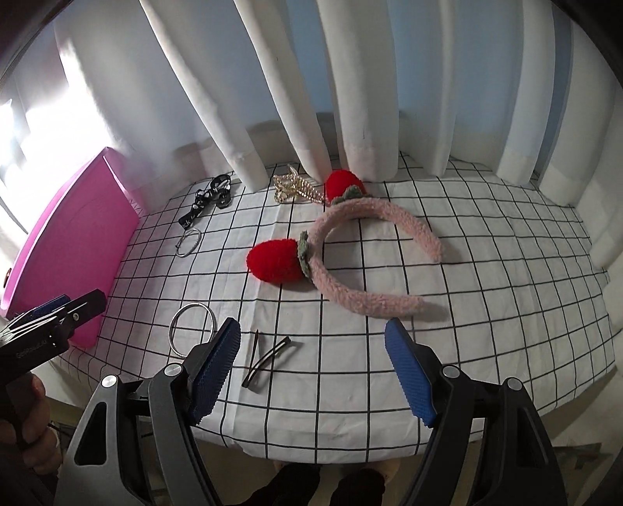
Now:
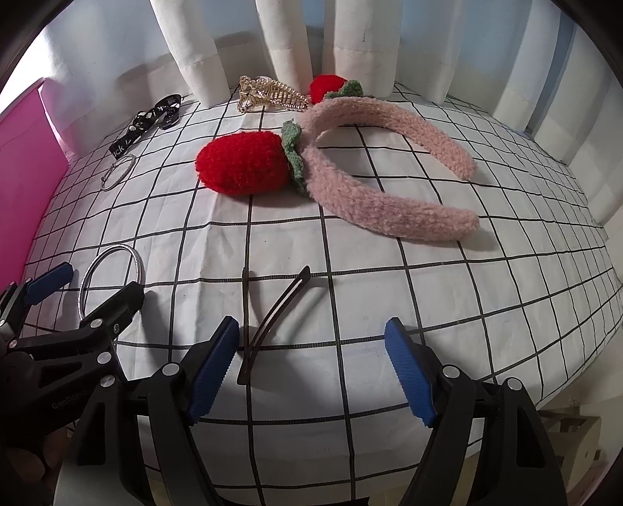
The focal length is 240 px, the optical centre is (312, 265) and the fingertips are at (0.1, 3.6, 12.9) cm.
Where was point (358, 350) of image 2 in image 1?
[328, 379]
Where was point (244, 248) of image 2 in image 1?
[275, 316]
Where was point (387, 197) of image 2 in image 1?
[354, 295]
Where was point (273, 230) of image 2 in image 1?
[291, 307]
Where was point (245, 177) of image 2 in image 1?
[276, 276]
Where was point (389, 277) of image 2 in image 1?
[355, 340]
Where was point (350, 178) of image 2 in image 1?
[334, 281]
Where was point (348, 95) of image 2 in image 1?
[349, 199]
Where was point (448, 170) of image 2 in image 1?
[424, 254]
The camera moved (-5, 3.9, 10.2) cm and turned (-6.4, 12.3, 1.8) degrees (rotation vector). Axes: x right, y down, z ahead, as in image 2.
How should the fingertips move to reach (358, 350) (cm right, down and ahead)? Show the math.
In image 1: (328, 379)
Lens distortion: small
Corrected for the turn = (328, 379) rotated by (6.4, -12.3, -1.8) degrees = (280, 349)
Parallax in x = 280 - 358 = -78 px
Pixels from centre = 280 - 312 = -32 px
Depth = (focal length * move right - pixels from centre * move ahead) / parallax = (240 * (-5) - (-32) * 10.2) / (-78) = (-1200 - (-326.4)) / (-78) = -873.6 / (-78) = 11.2 cm
Right of the camera ~ 2.3 cm
Down from the camera ~ 4.2 cm
From the fingertips = (right, down, depth) - fingertips = (2.3, 4.2, 11.2) - (0.1, 3.6, 12.9) = (2.2, 0.6, -1.7) cm
Would the fingertips close on that exact spot? maybe
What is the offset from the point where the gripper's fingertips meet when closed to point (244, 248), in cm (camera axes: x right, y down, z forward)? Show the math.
In image 1: (275, 316)
Lens distortion: too large to triangulate
Depth by eye ~ 13.8 cm
Right of the camera = (x - centre x) * depth / focal length = (244 - 312) * 13.8 / 240 = -3.9 cm
Down from the camera = (y - centre y) * depth / focal length = (248 - 265) * 13.8 / 240 = -1.0 cm
From the fingertips = (right, down, depth) - fingertips = (-3.9, -1.0, 13.8) - (0.1, 3.6, 12.9) = (-4.0, -4.6, 0.9) cm
Would the fingertips close on that exact spot? no
